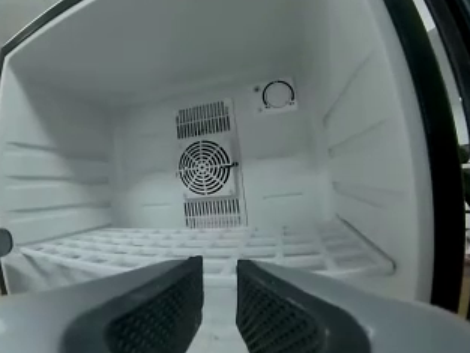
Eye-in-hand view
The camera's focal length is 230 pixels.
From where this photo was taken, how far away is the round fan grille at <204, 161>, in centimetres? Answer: approx. 34.0 cm
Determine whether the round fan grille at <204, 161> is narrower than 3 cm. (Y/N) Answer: N
